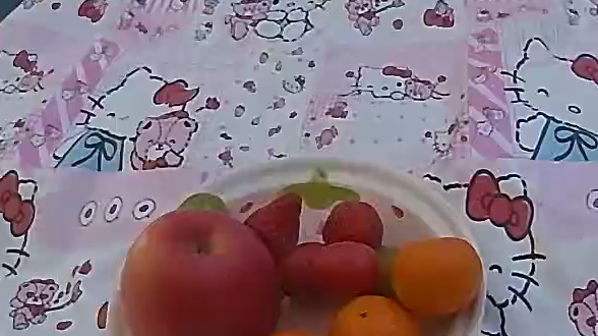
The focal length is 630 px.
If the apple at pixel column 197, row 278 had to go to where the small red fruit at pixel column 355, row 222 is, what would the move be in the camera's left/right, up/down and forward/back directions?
2.7 inches right, 0.9 inches up and 2.7 inches forward
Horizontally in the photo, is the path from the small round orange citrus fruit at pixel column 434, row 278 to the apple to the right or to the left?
Left
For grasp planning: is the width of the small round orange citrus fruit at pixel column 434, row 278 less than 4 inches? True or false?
True
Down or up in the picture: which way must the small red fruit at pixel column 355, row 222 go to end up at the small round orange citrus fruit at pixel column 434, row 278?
Down
